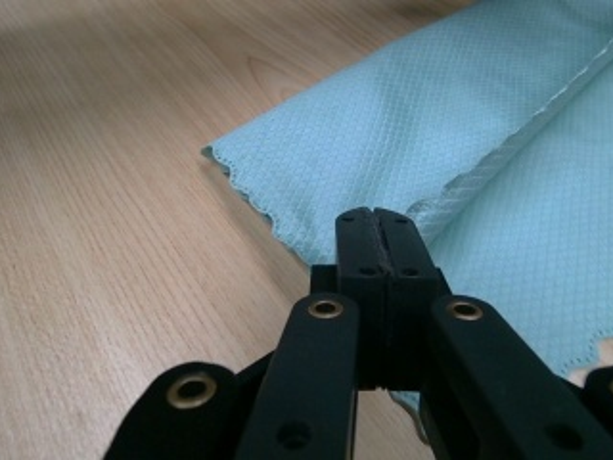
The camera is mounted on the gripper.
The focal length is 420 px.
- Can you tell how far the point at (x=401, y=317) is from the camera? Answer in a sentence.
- The distance from the camera to the point at (x=401, y=317) is 7.6cm.
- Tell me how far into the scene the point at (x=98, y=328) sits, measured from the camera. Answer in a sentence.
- The depth of the point at (x=98, y=328) is 12.8cm.
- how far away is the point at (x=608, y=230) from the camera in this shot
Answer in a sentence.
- The point at (x=608, y=230) is at a depth of 13.4cm.
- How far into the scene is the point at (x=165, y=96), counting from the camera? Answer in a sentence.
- Measured from the camera, the point at (x=165, y=96) is 19.0cm away.
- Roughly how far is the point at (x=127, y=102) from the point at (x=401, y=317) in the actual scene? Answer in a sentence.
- In the real scene, the point at (x=127, y=102) and the point at (x=401, y=317) are separated by 16.5cm, point to point.
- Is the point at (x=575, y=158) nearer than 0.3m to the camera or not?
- Yes
